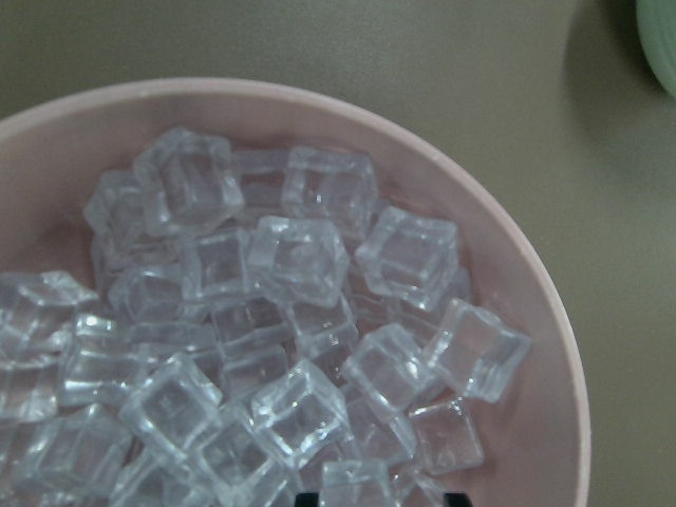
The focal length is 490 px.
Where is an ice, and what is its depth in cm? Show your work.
Position in the image: (468, 335)
Opposite edges: (439, 330), (511, 375)
Apparent span = √((511 - 439)² + (375 - 330)²) = 85 px
Actual span ≈ 2.7 cm
Depth = focal length × actual span / apparent span = 490 × 2.7 / 85 = 15.6 cm
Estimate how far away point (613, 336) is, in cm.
26.4
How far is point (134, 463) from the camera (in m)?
0.154
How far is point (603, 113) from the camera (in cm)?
25.5
